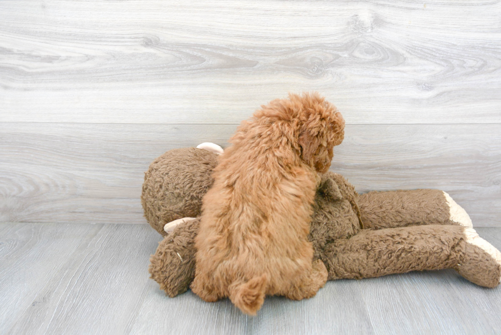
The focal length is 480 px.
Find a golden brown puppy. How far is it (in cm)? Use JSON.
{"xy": [266, 205], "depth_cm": 62.0}
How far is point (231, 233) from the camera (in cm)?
62.3
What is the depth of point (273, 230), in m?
0.62
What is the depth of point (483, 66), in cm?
77.5
